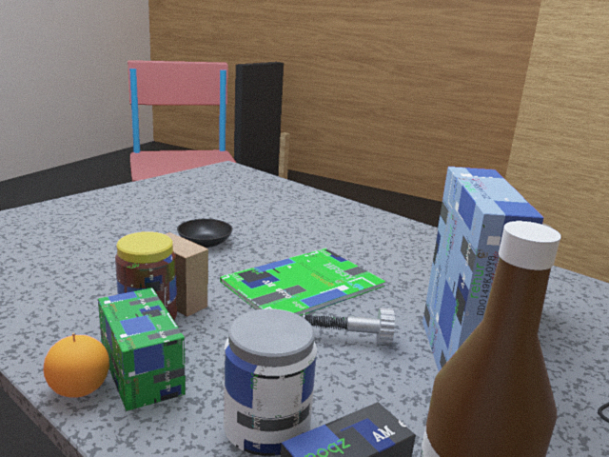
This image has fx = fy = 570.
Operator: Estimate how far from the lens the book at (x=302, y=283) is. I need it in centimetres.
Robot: 87.9
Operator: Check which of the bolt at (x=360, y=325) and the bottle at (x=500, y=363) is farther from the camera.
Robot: bolt
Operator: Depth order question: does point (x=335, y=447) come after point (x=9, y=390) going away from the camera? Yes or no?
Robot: No.
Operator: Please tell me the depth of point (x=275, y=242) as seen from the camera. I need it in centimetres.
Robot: 104.1
